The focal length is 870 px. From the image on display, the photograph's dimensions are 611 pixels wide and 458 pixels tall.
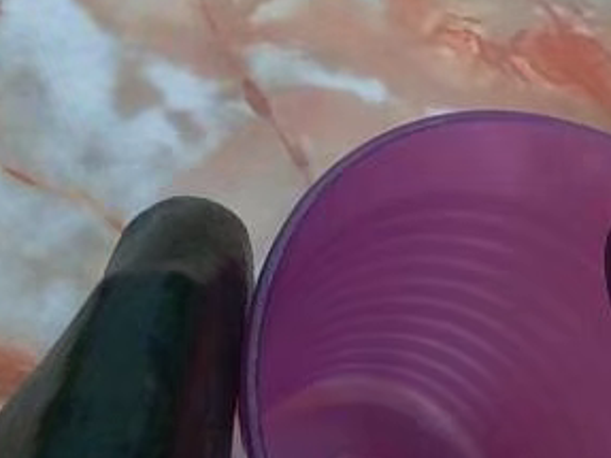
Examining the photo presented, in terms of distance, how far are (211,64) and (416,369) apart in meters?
0.106

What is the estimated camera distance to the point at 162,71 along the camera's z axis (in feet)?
0.732

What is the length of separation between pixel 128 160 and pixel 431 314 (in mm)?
91

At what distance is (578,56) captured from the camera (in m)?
0.253

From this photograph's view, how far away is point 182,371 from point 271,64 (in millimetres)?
174

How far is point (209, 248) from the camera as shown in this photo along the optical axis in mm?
86

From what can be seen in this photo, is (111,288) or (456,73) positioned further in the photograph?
(456,73)

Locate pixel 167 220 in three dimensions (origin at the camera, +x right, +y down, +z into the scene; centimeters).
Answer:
(-1.5, -0.1, 9.3)

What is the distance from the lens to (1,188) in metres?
0.197

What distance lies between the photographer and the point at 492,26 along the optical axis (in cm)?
25.3

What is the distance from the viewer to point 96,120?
0.695 ft

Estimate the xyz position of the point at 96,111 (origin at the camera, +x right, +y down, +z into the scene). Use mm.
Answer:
(-52, -29, 213)

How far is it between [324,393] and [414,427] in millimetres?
19

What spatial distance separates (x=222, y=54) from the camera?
23.0 cm

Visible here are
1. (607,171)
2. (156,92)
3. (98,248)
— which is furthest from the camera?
(156,92)

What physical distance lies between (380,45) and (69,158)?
0.302ft

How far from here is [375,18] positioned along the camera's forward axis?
0.811 ft

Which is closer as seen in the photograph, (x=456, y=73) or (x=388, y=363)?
(x=388, y=363)

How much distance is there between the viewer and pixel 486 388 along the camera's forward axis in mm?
159

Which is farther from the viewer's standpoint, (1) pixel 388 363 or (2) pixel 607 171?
(1) pixel 388 363

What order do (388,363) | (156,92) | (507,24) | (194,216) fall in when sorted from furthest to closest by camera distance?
(507,24) → (156,92) → (388,363) → (194,216)

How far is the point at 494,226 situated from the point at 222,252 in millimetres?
59

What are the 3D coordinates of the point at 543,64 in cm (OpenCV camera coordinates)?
(6.9, -4.7, 24.9)
